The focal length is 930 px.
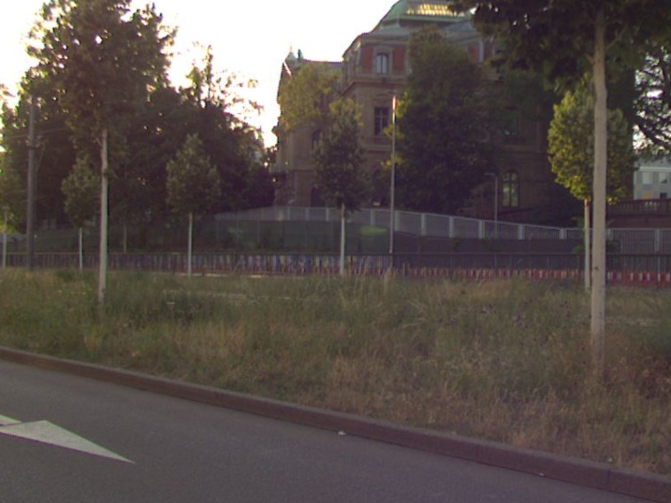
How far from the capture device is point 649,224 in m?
59.3

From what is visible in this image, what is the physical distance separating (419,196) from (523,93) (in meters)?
12.3

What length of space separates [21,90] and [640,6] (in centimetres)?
7535

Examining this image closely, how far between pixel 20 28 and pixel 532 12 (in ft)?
243

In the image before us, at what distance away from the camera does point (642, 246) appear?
195ft

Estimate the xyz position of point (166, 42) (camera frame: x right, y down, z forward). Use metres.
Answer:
(-2.85, -3.44, 15.82)

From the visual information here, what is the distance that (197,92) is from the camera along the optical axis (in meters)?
70.9

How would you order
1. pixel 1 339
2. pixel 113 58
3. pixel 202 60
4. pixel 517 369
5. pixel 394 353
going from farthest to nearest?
pixel 202 60 > pixel 113 58 > pixel 1 339 > pixel 394 353 > pixel 517 369

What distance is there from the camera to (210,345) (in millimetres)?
11199

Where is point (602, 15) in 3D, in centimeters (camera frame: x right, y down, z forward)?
(242, -208, 831)

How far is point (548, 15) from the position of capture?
807cm

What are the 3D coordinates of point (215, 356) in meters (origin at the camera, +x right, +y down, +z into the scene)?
(-1.32, 1.13, 10.48)

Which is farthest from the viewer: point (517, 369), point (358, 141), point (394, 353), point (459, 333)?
point (358, 141)

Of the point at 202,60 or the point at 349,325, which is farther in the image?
the point at 202,60

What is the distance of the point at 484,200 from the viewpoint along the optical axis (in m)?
72.0

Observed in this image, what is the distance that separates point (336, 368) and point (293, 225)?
164 feet

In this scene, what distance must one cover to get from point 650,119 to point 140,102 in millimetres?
53620

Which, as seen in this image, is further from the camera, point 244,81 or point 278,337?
point 244,81

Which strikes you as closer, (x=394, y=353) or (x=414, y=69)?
(x=394, y=353)

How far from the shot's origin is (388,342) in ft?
33.8

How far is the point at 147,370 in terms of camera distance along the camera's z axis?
10159mm

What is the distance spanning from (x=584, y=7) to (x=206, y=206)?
1268 inches

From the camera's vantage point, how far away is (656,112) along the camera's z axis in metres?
64.7
